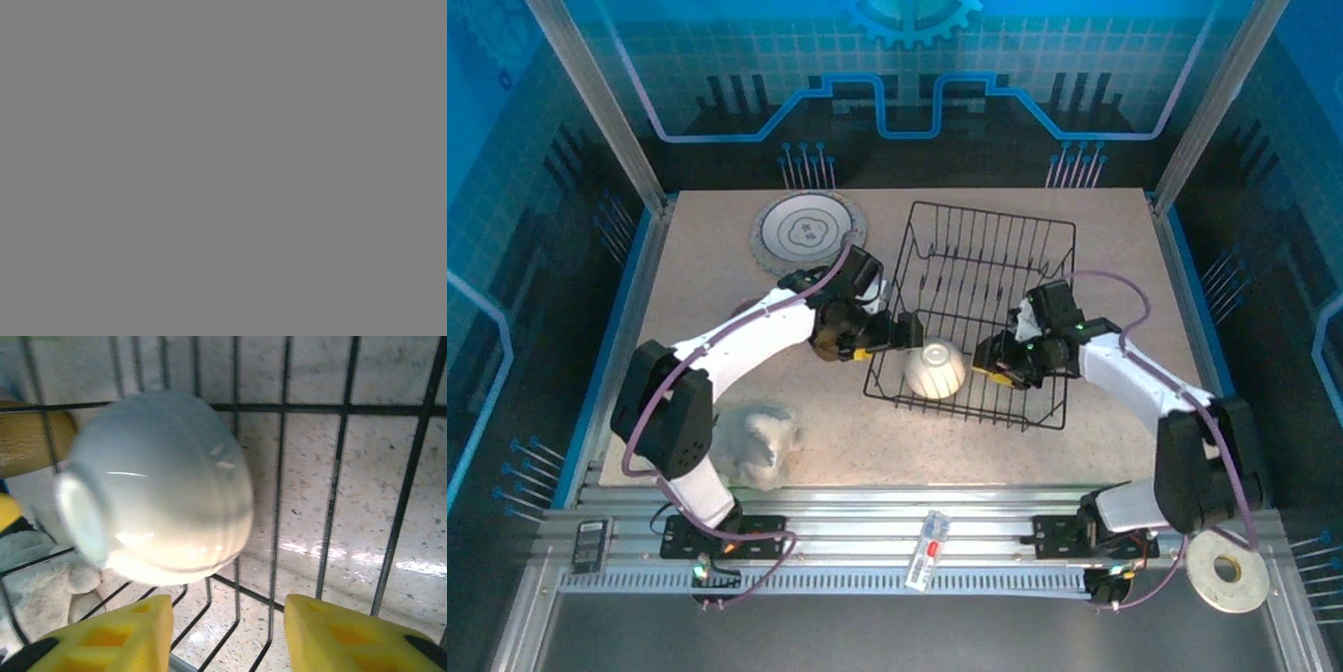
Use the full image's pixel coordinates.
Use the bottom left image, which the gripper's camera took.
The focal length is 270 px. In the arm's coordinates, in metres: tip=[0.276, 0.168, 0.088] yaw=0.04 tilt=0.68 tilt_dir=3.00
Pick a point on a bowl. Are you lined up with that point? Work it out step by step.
Bowl: at (157, 486)
Where the gripper would land, going straight down: (318, 530)
Gap right in the picture ~ -0.042 m
Gap up in the picture ~ 0.035 m
Picture right, in the arm's axes = (cos(yaw), sin(yaw)) = (cos(0.04), sin(0.04)) = (0.999, 0.040)
Picture up, in the arm's axes = (-sin(yaw), cos(yaw)) = (-0.040, 0.999)
Move = gap right * picture right + gap up * picture up = -0.042 * (0.999, 0.040) + 0.035 * (-0.040, 0.999) = (-0.043, 0.033) m
New position = tip + move = (0.276, 0.168) + (-0.043, 0.033) = (0.233, 0.201) m
Distance to move = sqrt((-0.043)**2 + 0.033**2) = 0.054 m
Lined up (within 0.02 m)? 0.054 >= 0.02, so no
